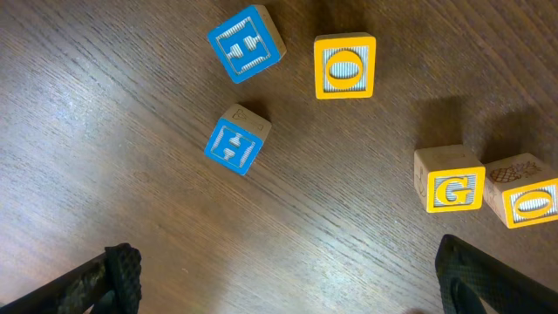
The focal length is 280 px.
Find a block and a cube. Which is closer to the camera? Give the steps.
Block: pixel (448, 167), depth ≈ 16.4 cm
Cube: pixel (343, 51), depth ≈ 14.0 cm
Compare the depths: 14.0 < 16.4
Closer: cube
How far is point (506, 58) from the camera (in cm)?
15.8
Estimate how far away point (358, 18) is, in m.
0.16
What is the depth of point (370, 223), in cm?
22.4
